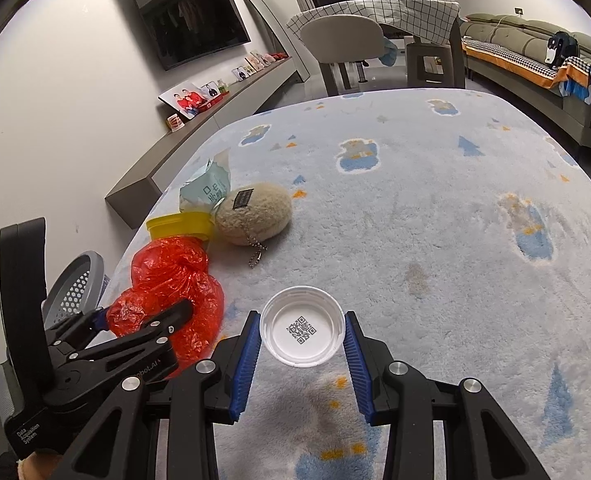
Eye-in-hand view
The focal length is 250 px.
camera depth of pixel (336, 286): 18.4cm
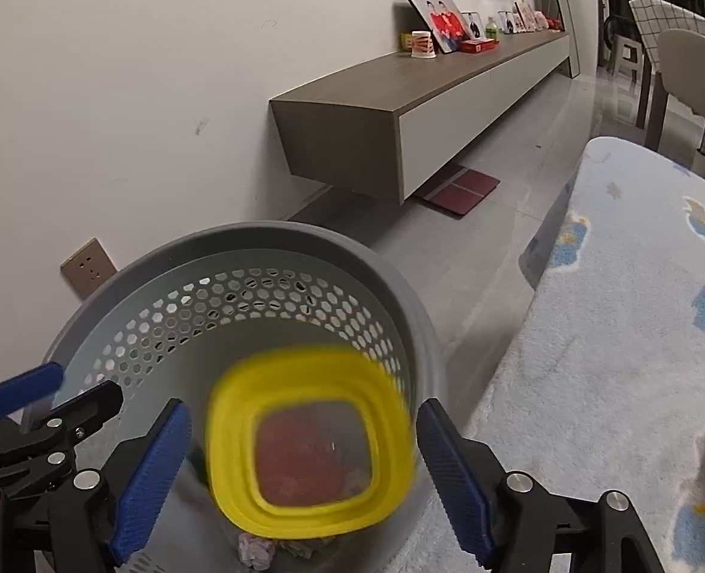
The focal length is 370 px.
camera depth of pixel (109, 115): 48.7cm
